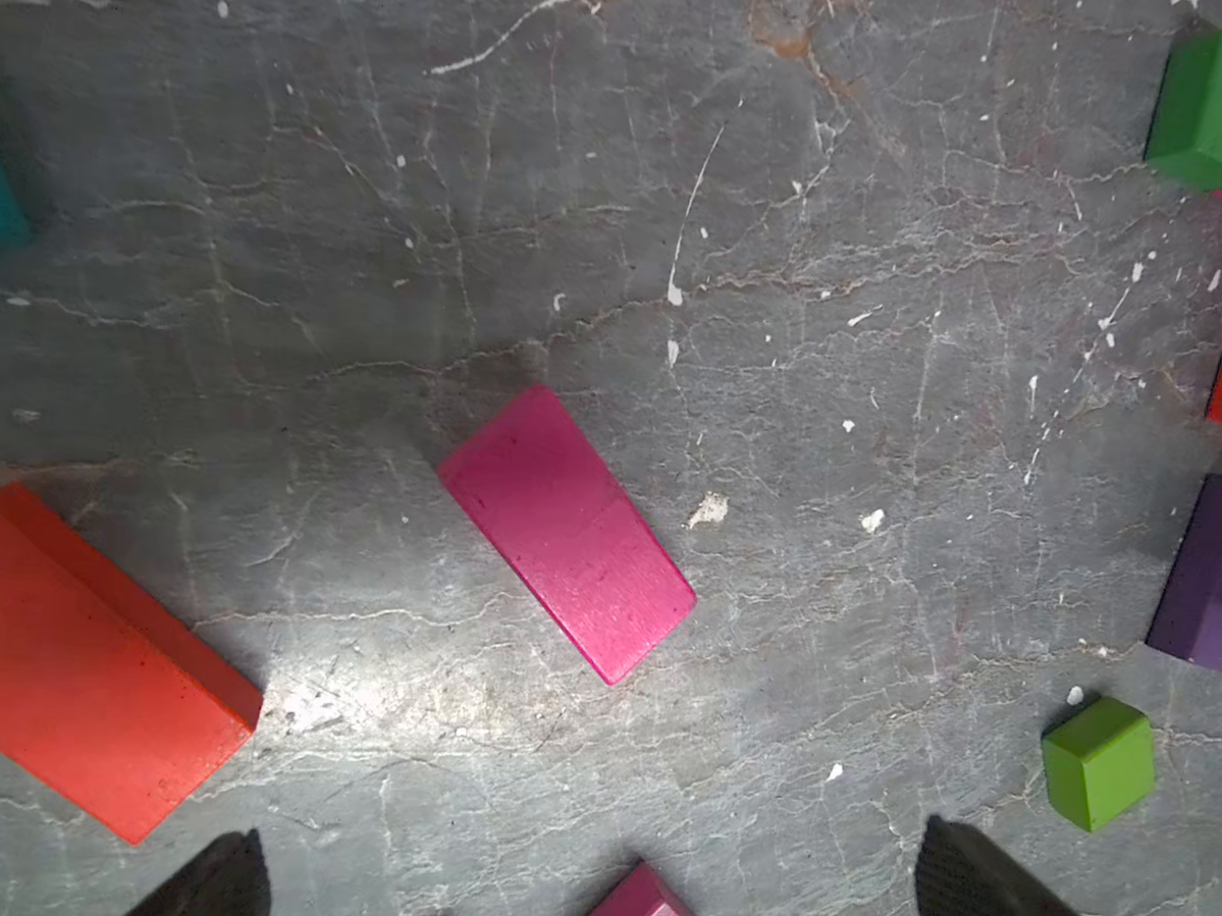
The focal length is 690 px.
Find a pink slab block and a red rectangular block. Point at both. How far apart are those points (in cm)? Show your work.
Pink slab block: at (525, 476), depth ≈ 14.1 cm
Red rectangular block: at (8, 625), depth ≈ 11.7 cm
Offset in the image plane ≈ 8.9 cm
Depth offset = 14.1 - 11.7 = 2.4 cm
Straight-line distance = √(offset in the image plane² + depth offset²) = √(8.9² + 2.4²) = 9.2 cm
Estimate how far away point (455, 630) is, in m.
0.157
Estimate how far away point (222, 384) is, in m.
0.134
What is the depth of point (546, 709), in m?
0.168
